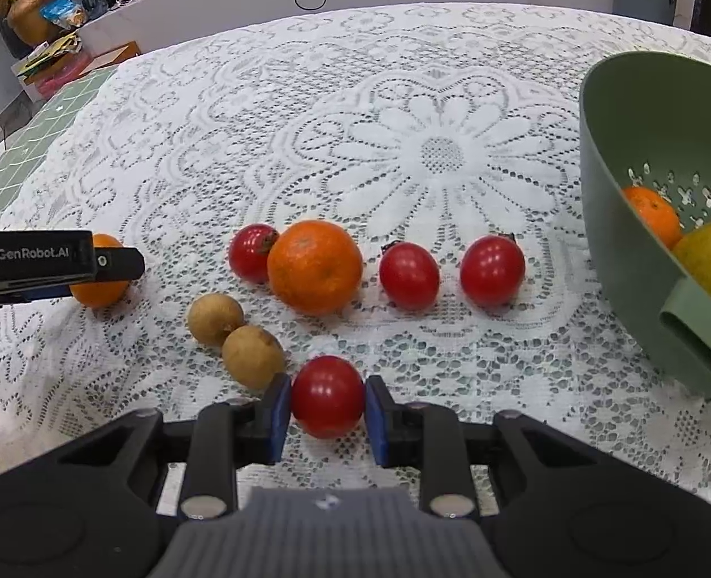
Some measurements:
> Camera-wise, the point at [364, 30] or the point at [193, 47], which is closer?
point at [364, 30]
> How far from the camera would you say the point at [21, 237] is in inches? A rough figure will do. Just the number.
5
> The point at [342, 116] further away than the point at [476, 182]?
Yes.
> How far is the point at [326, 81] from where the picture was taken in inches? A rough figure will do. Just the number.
14
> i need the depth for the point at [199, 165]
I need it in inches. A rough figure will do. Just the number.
12
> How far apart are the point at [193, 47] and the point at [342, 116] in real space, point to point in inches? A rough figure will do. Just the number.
13
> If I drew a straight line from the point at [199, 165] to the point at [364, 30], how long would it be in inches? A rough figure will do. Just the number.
10
